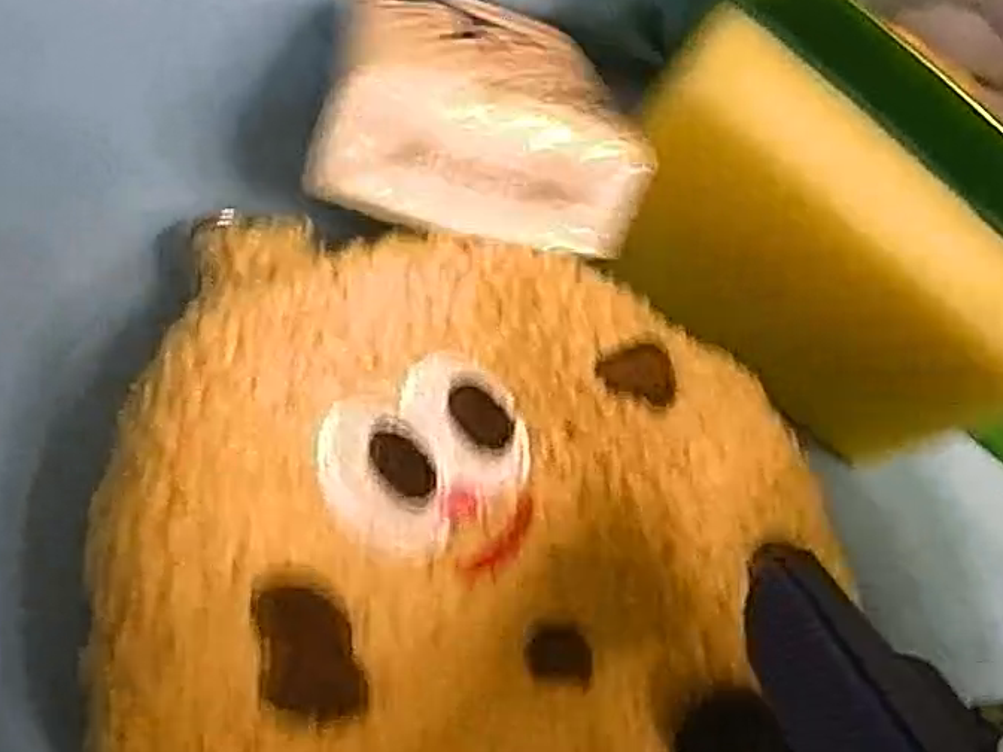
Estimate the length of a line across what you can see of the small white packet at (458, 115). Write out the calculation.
Actual size ≈ 5.5 cm
Opposite edges: (334, 83), (651, 166)
Size in pixels = √((651 − 334)² + (166 − 83)²) = 328 px
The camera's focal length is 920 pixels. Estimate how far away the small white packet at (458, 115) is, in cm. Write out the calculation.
Distance = focal length × actual size ÷ size in pixels = 920 × 5.5 ÷ 328 = 15.4 cm
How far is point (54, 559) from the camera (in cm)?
12.9
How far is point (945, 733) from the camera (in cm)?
6.8
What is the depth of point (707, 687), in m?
0.118
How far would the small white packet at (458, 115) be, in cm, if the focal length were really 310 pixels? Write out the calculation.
Distance = focal length × actual size ÷ size in pixels = 310 × 5.5 ÷ 328 = 5.2 cm
